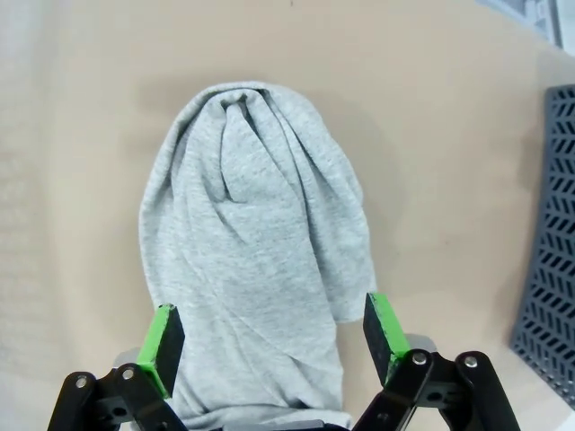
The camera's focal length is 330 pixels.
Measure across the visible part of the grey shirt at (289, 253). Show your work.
Physical size ≈ 13.1 cm
Endpoints: (144, 272), (369, 244)
Apparent size = √((369 − 144)² + (272 − 244)²) = 227 px
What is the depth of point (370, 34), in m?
0.191
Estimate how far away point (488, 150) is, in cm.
22.3
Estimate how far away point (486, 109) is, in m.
0.216
